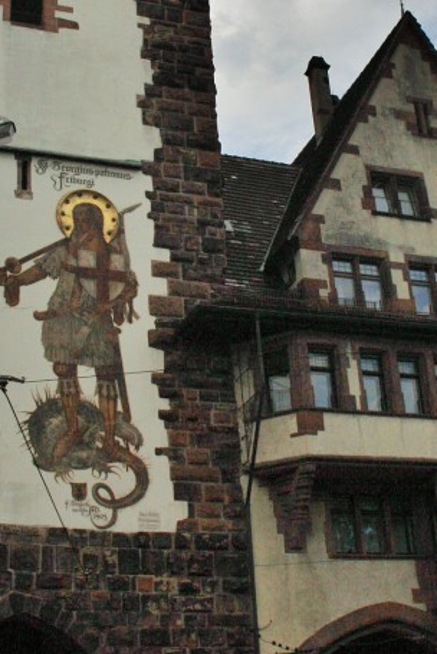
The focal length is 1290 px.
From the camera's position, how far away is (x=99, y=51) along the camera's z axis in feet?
77.8

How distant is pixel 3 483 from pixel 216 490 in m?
3.50

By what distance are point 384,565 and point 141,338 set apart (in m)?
5.56

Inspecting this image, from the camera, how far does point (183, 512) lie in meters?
20.6

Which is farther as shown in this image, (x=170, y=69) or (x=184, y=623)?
(x=170, y=69)

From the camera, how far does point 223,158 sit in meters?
27.9

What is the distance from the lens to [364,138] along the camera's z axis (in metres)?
25.0

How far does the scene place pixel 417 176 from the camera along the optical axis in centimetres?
2517

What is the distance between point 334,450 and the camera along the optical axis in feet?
70.0

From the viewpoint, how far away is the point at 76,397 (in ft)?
67.4

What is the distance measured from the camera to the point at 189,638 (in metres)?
20.0

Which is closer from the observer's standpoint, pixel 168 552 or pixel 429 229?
pixel 168 552

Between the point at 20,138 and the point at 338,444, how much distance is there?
7552 mm

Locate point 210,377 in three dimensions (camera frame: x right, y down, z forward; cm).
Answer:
(-13, 84, 2174)

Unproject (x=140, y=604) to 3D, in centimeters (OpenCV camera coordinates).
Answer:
(-118, 417, 1978)

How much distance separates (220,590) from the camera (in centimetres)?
2039

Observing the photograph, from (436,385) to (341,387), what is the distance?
1.90 meters

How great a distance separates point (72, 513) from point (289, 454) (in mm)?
3719

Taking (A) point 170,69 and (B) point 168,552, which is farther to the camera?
(A) point 170,69

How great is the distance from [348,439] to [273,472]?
4.56ft

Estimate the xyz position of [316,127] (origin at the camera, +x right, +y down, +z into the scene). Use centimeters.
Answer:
(228, -461, 2943)
